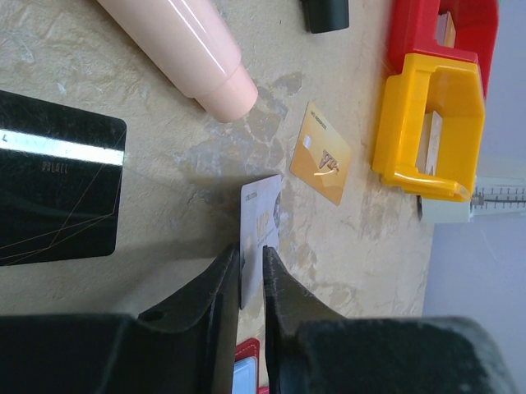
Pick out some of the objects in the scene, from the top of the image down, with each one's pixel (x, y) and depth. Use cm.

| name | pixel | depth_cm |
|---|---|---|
| red plastic bin | [413, 22] | 30.2 |
| pink tube | [189, 41] | 11.3 |
| yellow plastic bin | [453, 89] | 33.4 |
| gold card | [321, 158] | 24.9 |
| black card | [61, 166] | 10.9 |
| red case | [250, 347] | 19.9 |

